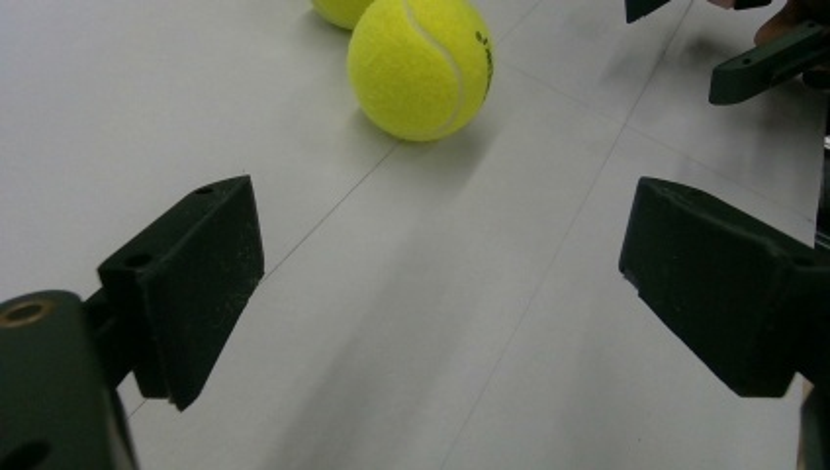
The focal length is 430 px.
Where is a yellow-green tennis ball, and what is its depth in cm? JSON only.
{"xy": [419, 47], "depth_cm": 16.5}
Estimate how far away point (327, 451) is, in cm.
13.7
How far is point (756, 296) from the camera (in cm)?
6.6
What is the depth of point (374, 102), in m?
0.181
